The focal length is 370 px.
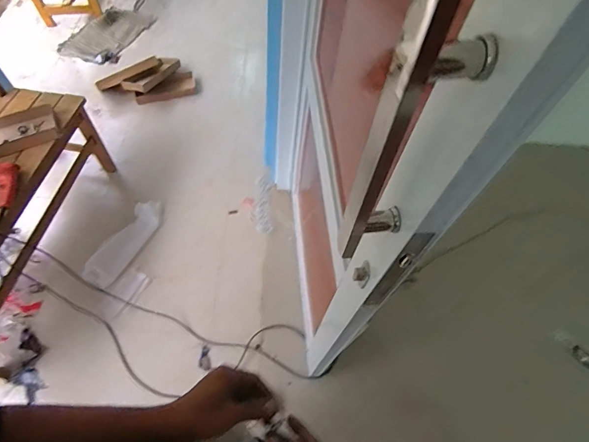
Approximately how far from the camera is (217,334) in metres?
1.411

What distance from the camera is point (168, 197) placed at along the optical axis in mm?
1736

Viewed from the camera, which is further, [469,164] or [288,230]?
[288,230]

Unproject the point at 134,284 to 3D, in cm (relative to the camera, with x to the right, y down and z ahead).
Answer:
(-66.6, 26.2, 146.2)

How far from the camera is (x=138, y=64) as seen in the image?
1.981 metres

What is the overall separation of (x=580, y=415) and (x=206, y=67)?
234.0cm

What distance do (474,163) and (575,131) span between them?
2.403 m

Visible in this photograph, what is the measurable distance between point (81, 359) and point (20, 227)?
68.2 centimetres

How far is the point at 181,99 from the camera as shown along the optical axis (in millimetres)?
2053

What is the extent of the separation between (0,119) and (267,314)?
4.156 feet

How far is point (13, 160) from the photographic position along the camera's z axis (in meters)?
1.240

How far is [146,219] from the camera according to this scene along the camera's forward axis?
1598 mm

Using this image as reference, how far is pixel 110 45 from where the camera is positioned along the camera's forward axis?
2.160 metres

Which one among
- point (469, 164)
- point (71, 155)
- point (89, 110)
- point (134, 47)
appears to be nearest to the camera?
point (469, 164)

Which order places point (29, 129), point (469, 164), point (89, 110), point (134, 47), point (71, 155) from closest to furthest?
point (469, 164)
point (29, 129)
point (71, 155)
point (89, 110)
point (134, 47)

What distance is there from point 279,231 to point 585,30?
141.0cm

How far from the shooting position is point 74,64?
83.78 inches

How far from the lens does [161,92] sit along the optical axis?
203.1 centimetres

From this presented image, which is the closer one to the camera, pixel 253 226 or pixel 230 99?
pixel 253 226

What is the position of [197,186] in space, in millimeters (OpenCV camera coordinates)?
(-486, -174, 1792)

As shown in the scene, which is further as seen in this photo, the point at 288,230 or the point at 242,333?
the point at 288,230

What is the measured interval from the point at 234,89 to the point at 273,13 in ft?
3.328

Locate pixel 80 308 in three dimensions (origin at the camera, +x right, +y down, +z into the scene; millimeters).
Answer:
(-868, 358, 1408)
